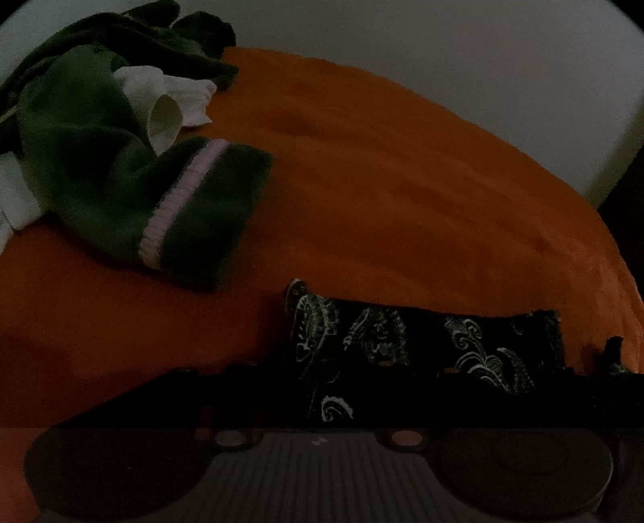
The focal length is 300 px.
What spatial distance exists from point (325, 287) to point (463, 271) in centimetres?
13.2

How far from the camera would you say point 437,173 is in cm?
33.3

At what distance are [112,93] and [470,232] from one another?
0.358m

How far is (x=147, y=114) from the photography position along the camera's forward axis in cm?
18.3

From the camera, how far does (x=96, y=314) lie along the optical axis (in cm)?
13.5

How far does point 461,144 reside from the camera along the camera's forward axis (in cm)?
43.2

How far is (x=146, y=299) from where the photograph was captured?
0.151 m

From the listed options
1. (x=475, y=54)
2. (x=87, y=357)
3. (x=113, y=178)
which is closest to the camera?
(x=87, y=357)

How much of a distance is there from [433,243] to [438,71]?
2.534ft

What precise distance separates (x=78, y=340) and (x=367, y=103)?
1.544 ft

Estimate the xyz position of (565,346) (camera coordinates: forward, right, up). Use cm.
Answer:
(22.6, 25.7, -6.9)

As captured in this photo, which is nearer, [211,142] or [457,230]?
[211,142]

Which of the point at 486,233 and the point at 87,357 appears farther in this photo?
the point at 486,233

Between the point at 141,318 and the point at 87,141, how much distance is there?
0.450ft

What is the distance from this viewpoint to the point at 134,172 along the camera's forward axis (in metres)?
0.165

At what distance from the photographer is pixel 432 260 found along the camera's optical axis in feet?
0.772

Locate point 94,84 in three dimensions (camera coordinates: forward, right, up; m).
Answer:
(0.155, -0.183, 0.160)

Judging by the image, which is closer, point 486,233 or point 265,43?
point 486,233

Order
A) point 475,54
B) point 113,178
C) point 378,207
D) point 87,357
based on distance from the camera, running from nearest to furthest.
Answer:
1. point 87,357
2. point 113,178
3. point 378,207
4. point 475,54

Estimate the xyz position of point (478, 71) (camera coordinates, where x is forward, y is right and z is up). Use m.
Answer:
(0.656, 0.493, 0.639)

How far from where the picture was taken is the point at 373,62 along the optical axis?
0.690 m

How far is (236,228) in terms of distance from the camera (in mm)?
169

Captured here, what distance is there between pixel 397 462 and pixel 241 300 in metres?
0.131
